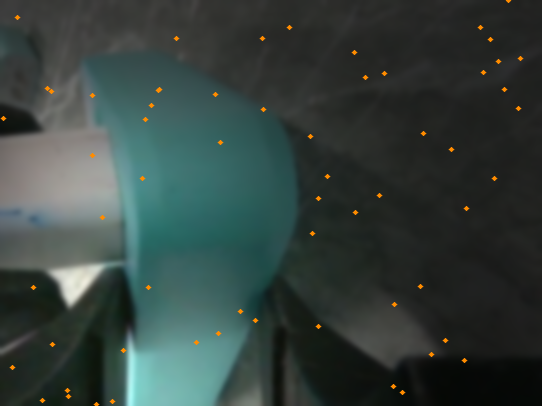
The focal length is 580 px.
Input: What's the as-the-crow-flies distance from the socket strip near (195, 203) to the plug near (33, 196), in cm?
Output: About 3.7 cm
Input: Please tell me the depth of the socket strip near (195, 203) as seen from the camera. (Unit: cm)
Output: About 10.1 cm
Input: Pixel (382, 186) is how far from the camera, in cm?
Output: About 16.0 cm
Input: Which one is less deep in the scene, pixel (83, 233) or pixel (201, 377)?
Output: Pixel (83, 233)
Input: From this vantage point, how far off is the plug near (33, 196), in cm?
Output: About 11.3 cm
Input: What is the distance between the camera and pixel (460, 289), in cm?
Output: About 14.1 cm
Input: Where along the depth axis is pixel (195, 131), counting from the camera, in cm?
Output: About 10.5 cm
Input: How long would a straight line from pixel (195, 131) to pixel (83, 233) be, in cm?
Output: About 3.4 cm
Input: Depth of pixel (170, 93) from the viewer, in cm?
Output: About 12.7 cm
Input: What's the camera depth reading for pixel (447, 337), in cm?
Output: About 14.4 cm
